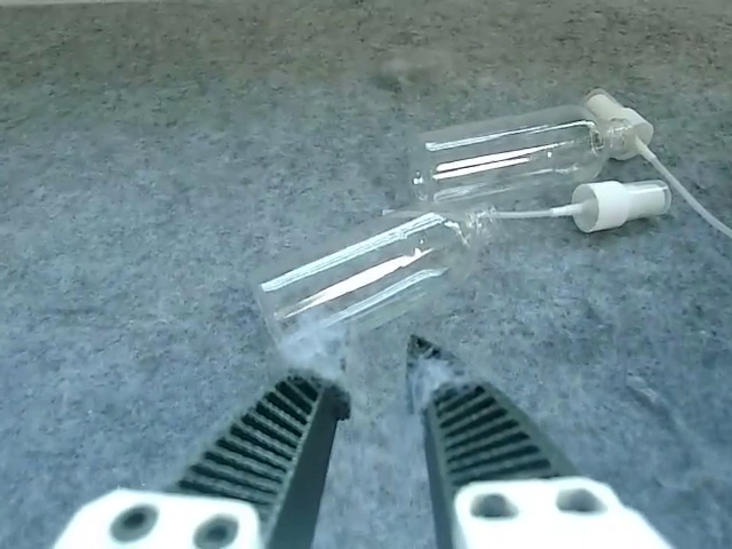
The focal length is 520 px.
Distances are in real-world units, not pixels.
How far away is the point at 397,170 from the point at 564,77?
5.42 inches

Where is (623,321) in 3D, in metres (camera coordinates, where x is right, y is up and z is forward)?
(0.112, -0.021, 0.225)

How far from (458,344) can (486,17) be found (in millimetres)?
275

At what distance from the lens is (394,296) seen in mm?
239

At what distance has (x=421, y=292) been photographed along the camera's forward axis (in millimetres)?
239

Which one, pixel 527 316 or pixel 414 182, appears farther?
pixel 414 182

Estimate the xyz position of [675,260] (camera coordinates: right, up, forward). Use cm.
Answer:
(14.6, 0.6, 24.4)

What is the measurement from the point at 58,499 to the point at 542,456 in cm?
18.5

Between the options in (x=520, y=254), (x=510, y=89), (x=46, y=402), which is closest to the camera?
(x=46, y=402)

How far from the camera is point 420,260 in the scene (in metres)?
0.250

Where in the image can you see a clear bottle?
(367,273)

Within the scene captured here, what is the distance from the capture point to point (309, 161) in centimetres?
29.7

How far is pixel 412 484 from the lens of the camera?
0.189 metres

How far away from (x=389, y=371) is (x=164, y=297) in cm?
11.3

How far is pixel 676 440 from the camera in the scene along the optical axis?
0.194 meters

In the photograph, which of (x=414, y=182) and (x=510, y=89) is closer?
(x=414, y=182)

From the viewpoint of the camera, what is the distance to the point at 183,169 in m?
0.298

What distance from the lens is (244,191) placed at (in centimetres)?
28.5
